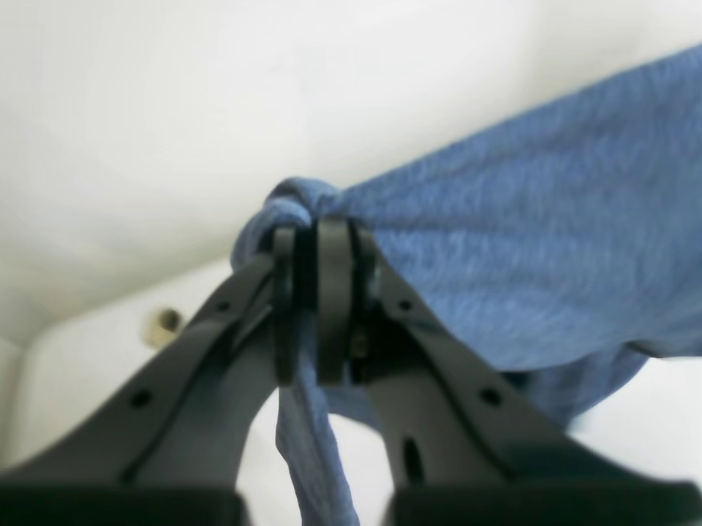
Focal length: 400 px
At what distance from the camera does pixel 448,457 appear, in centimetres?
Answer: 6.4 cm
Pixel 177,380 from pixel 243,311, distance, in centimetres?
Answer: 2.2 cm
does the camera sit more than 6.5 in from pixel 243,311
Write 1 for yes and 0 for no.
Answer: 0
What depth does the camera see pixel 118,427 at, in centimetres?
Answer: 5.4 cm
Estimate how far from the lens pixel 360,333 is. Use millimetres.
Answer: 97 mm
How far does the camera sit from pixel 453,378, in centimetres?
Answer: 6.7 cm
